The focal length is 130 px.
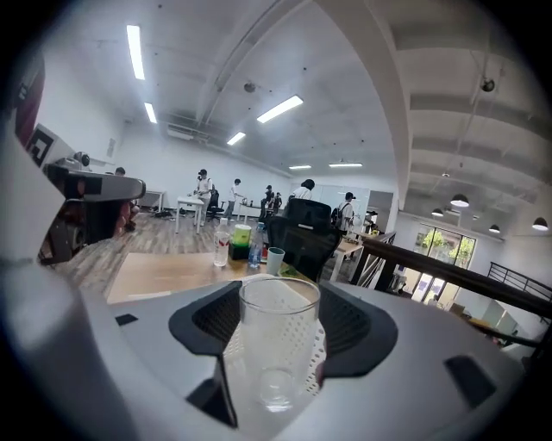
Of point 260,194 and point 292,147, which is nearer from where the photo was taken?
point 292,147

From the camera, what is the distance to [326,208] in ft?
2.618

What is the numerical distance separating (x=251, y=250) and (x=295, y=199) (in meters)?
0.423

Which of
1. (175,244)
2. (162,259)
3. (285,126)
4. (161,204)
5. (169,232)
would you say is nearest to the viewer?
(162,259)

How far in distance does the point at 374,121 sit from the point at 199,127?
5.984 meters

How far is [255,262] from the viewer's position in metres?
0.634

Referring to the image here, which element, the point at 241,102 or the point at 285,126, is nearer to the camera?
the point at 241,102

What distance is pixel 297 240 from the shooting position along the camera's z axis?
858 mm

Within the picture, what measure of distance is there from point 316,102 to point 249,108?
192.6cm

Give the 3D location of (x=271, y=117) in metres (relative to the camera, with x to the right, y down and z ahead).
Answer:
(-0.182, -2.098, 2.253)

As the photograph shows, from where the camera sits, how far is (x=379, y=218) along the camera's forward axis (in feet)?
13.283

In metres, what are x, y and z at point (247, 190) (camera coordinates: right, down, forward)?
(-1.586, -1.472, 6.253)

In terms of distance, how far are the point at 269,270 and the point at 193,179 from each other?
19.624 ft

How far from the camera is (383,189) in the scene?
152.74 inches

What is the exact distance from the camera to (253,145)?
18.858 ft

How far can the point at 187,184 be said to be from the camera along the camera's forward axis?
4.782 metres

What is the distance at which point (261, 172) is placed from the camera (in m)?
6.399

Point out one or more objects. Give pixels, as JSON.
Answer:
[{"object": "clear cup", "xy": [278, 344]}]
